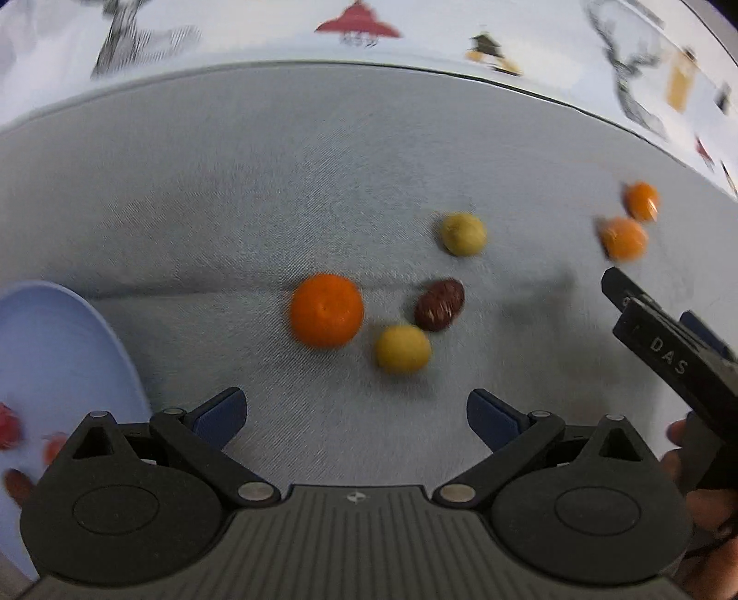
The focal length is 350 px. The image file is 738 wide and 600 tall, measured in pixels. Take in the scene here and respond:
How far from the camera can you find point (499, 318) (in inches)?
7.44

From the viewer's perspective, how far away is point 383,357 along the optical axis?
16.6cm

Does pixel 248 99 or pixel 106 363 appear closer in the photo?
pixel 106 363

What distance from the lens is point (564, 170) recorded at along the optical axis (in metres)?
0.231

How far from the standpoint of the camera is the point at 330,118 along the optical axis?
0.211 meters

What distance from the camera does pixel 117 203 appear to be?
0.576ft

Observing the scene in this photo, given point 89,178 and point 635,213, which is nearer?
point 89,178

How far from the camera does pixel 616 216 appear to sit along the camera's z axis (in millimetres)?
229

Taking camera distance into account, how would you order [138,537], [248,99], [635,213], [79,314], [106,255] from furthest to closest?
1. [635,213]
2. [248,99]
3. [106,255]
4. [79,314]
5. [138,537]

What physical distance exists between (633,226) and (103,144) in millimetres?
420

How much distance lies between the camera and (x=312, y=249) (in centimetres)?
18.5

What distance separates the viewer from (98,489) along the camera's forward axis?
0.047m

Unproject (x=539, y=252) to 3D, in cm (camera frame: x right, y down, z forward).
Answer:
(12.1, -3.7, 20.5)

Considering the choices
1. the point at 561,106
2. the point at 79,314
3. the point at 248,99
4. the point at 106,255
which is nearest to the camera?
the point at 79,314

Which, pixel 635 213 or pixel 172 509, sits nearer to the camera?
pixel 172 509

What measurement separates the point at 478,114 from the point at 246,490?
0.931ft

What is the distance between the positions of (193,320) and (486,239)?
0.551 feet

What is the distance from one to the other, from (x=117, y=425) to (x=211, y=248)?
0.122m

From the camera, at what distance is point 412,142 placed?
0.214 meters

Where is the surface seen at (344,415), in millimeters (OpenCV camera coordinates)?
(-8, 54, 165)

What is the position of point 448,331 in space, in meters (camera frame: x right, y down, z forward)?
(0.049, 0.013, 0.183)

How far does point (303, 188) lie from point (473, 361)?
14.0cm

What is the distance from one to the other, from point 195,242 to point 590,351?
10.12 inches
